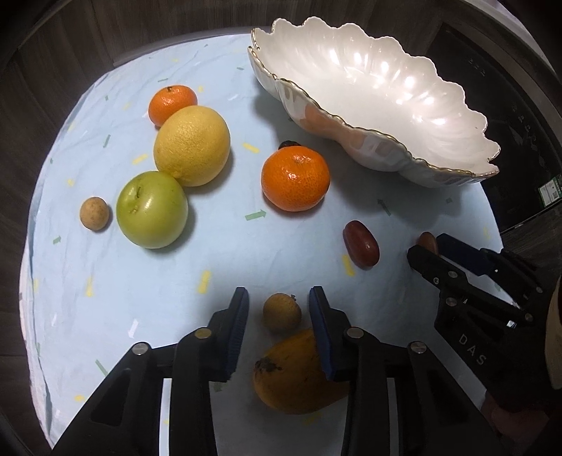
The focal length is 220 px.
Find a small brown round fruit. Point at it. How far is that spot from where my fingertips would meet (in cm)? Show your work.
Where the fingertips would meet: pixel (277, 294), depth ≈ 13.1 cm
Small brown round fruit: pixel (281, 310), depth ≈ 11.7 cm
Forward = object depth - fingertip depth = 11.7 - 13.1 = -1.4 cm
Right of the fingertips ≈ 0.2 cm
Down from the fingertips ≈ 0.6 cm
Straight-line distance = √(forward² + right² + down²) = √((-1.4)² + 0.2² + 0.6²) = 1.5 cm
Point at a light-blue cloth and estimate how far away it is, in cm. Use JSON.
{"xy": [96, 293], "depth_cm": 11.5}
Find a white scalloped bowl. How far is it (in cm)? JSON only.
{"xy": [352, 87], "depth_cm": 20.7}
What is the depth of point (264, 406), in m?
0.106
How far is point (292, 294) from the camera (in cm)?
13.0
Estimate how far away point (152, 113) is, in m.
0.145
